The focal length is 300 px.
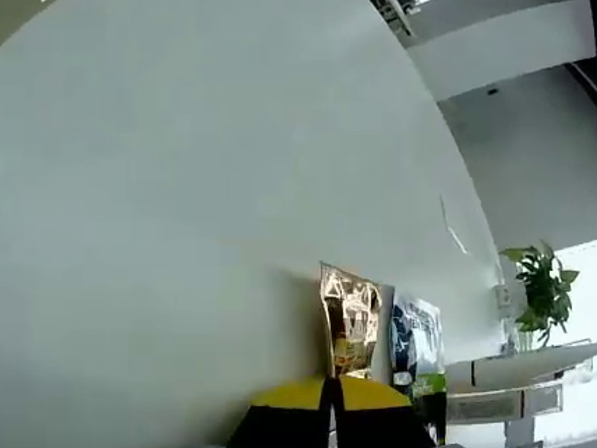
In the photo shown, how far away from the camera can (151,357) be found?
0.244ft

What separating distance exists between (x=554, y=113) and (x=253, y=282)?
357.3 centimetres

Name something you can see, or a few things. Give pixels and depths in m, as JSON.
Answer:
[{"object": "white desk", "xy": [525, 369], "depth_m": 0.174}, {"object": "potted plant", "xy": [546, 289], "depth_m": 0.789}, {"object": "gold box", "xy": [350, 317], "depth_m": 0.128}]

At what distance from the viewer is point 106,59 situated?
0.271 feet

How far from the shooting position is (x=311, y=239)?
5.87 inches

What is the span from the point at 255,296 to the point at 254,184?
0.158ft

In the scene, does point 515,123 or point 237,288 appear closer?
point 237,288

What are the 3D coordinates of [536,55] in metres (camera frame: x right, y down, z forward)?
(2.049, -1.577, 1.653)

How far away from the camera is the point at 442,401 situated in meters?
0.196

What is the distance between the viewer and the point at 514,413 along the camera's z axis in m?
0.164

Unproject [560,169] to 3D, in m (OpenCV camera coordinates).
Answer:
(2.451, -0.573, 1.944)

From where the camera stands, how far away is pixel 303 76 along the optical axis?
19.1cm

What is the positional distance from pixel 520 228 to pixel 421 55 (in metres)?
1.768

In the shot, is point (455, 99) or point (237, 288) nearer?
point (237, 288)

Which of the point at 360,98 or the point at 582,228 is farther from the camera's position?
the point at 582,228

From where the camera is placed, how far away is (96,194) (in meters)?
0.075

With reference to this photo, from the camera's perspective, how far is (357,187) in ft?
0.673

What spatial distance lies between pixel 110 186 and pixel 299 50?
0.178 m
